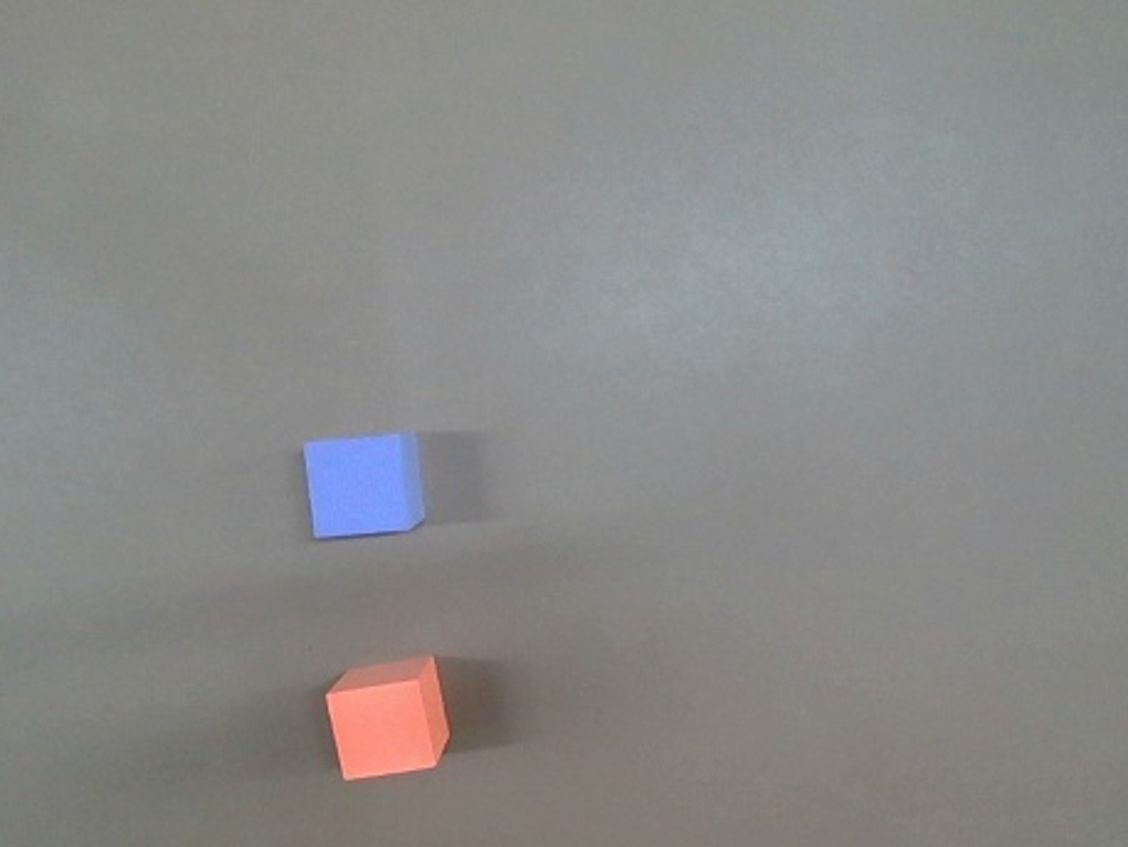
- If I flick the orange block near x=386, y=707 sideways toward whichever left-or-right border of the image is closest, does it go right or left?
= left
- If I push the orange block near x=386, y=707 from its left side, will it move toward the centre or away from the centre of the photo?
= toward the centre
- If the robot collected items in top-down order as shown in the photo, which of the orange block near x=386, y=707 or the blue block near x=364, y=482 would be collected later?
= the orange block
